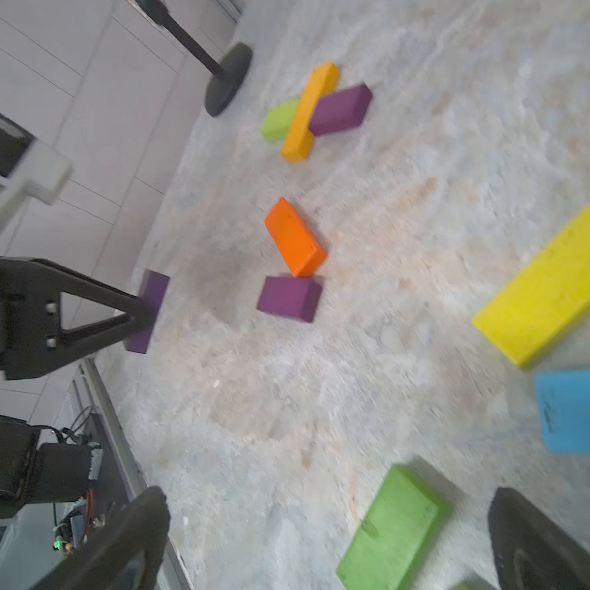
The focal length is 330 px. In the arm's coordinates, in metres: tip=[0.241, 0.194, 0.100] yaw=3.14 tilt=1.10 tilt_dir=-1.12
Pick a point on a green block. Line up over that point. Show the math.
Green block: pixel (392, 531)
Spot straight below the gripper: (449, 499)
Gap right in the picture: about -0.027 m
Gap up in the picture: about -0.013 m
Picture right, in the arm's axes = (cos(yaw), sin(yaw)) = (cos(3.14), sin(3.14)) = (-1.000, 0.002)
Picture up, in the arm's axes = (-sin(yaw), cos(yaw)) = (-0.002, -1.000)
Move = gap right * picture right + gap up * picture up = -0.027 * (-1.000, 0.002) + (-0.013) * (-0.002, -1.000) = (0.027, 0.013) m
Goal = tip + move = (0.241, 0.194) + (0.027, 0.013) = (0.268, 0.207) m
Distance to move = sqrt(0.027^2 + 0.013^2) = 0.030 m
Lined up already (within 0.02 m)? 0.030 >= 0.02, so no
